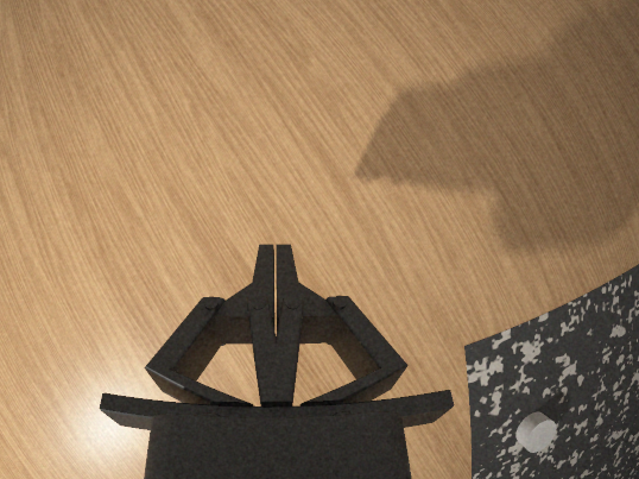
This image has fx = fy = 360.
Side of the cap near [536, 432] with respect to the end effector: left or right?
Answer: right
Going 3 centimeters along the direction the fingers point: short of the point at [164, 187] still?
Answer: Yep.
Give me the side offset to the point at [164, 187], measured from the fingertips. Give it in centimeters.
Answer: 6.1 left
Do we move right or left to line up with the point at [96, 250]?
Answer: left
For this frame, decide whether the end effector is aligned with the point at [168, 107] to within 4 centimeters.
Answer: Nope.
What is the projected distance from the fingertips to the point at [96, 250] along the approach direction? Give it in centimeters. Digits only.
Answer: 3.9
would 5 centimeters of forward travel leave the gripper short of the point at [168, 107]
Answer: Yep.
